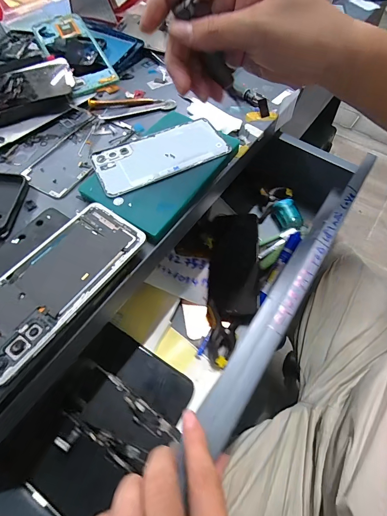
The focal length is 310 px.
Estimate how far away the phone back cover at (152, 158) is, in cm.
36.1
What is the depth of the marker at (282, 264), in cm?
45.2
